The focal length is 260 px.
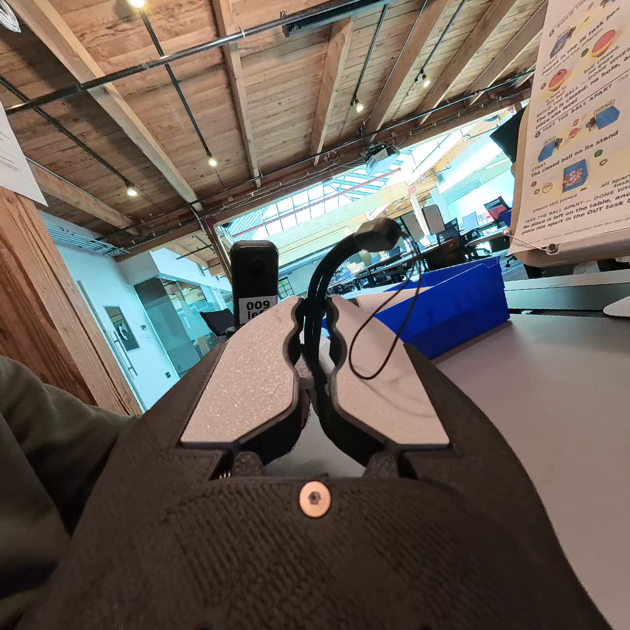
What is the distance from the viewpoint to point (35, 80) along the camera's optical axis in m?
2.245

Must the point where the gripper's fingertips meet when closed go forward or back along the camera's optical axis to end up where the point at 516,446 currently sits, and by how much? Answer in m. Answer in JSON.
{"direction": "forward", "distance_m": 0.053}

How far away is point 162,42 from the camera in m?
2.387

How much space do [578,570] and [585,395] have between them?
0.484 ft

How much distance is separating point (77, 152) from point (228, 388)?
452.3 centimetres

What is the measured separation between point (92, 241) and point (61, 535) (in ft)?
16.689

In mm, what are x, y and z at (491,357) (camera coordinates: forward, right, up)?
(335, 224, -53)

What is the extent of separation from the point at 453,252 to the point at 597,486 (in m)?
3.883

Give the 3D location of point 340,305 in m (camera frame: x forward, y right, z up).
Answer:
(0.117, 0.011, 0.004)

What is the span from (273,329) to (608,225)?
12.89 inches

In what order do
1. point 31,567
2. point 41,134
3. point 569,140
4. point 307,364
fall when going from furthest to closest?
point 41,134
point 569,140
point 31,567
point 307,364

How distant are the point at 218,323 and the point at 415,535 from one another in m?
1.443

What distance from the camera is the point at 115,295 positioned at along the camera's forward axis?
4.543 m

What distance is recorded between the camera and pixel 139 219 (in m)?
4.955

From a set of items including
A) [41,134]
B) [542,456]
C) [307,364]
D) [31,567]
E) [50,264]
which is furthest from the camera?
[41,134]

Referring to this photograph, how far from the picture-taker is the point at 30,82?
2.244 metres

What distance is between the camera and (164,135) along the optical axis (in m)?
3.394

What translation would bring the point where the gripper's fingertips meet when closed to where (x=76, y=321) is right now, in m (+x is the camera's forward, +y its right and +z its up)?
(0.631, -0.700, -0.026)

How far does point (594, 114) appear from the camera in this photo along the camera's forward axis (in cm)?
26.6

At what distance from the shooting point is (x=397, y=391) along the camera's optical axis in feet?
0.251

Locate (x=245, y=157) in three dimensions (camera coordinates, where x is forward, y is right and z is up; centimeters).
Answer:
(453.9, -119.2, 270.8)

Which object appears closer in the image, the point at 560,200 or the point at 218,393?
the point at 218,393

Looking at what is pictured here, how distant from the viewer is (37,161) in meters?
3.003

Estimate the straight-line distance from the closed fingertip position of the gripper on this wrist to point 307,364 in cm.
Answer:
3.6

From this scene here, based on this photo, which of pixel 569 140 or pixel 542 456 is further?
pixel 569 140

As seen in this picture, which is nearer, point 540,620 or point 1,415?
point 540,620

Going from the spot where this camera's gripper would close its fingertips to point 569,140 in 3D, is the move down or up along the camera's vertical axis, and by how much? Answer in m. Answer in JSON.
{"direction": "up", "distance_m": 0.181}
